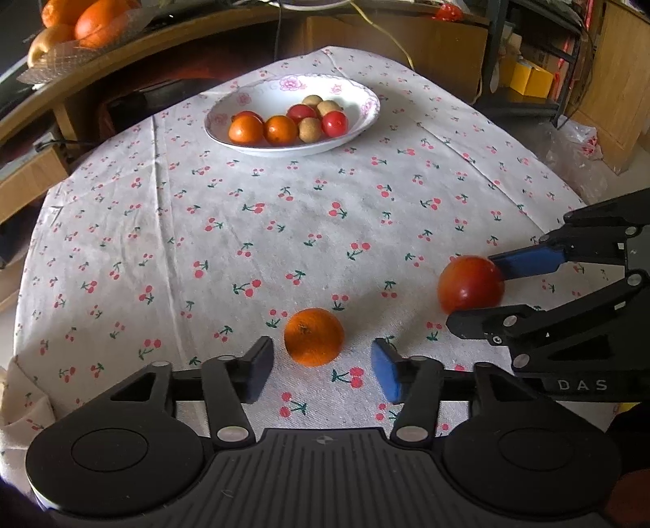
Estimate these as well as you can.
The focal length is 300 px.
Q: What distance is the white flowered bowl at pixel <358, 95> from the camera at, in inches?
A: 12.0
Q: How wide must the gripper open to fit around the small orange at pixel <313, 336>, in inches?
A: 1.3
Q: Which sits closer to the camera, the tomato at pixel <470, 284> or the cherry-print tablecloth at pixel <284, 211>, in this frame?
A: tomato
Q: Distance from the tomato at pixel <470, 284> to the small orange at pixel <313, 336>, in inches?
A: 3.6
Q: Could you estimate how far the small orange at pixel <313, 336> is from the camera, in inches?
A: 6.0
